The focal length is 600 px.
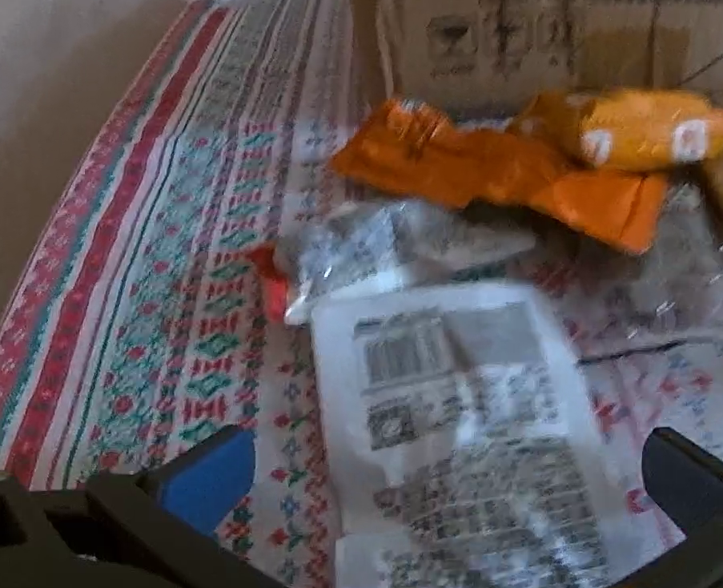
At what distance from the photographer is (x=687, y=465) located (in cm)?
10.0

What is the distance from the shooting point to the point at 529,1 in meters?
0.223

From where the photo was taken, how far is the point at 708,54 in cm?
23.5

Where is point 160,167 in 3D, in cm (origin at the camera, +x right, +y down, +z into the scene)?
(-10.3, -6.3, 28.6)

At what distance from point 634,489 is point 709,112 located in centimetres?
14.4

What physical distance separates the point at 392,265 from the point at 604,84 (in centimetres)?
14.6

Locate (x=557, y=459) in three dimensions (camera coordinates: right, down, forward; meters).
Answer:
(0.050, 0.043, 0.145)

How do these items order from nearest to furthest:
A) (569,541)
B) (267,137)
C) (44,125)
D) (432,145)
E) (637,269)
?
1. (569,541)
2. (637,269)
3. (432,145)
4. (267,137)
5. (44,125)

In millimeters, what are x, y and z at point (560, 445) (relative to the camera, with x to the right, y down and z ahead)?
(52, 40, 149)

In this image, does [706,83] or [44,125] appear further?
[44,125]

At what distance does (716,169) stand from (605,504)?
0.449 feet

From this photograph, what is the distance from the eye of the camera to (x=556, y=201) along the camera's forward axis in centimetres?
18.2

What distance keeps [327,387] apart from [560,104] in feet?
0.444

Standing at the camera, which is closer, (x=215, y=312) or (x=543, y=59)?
(x=215, y=312)

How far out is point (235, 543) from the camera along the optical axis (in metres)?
0.150

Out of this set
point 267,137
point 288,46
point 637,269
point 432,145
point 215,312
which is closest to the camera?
point 637,269

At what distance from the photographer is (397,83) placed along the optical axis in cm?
25.6

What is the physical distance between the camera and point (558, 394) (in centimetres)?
16.0

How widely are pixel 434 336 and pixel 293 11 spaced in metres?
0.332

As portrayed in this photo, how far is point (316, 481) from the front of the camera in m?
0.160

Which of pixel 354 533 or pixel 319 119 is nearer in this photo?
pixel 354 533

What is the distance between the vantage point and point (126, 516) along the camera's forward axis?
81 mm

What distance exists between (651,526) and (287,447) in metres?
0.103
